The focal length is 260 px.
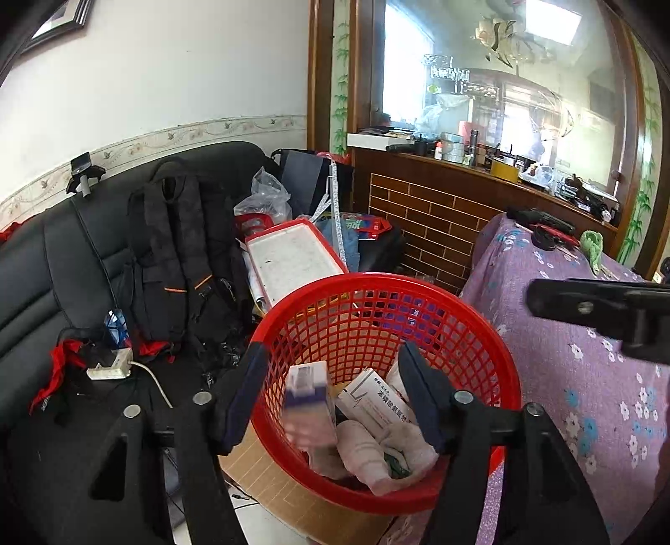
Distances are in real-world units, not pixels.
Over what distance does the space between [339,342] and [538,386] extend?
213 millimetres

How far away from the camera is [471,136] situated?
0.799 meters

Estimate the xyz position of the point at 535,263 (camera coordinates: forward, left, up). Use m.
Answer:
(0.366, -0.371, 0.028)

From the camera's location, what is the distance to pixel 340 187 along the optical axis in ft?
3.567

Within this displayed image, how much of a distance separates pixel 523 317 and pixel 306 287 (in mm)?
263

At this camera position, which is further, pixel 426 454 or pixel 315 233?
pixel 315 233

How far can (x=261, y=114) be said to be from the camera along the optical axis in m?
1.128

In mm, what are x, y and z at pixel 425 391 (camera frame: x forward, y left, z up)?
(81, -32, -40)

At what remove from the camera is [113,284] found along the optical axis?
57.9 centimetres

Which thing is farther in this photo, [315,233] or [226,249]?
[315,233]

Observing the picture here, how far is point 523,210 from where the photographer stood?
0.520 metres

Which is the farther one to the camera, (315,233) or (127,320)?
(315,233)

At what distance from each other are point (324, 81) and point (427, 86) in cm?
51.8

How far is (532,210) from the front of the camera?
0.529 m

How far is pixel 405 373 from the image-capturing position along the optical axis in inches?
3.91

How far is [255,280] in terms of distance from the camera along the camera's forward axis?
670 mm

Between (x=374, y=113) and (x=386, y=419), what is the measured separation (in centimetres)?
126.7
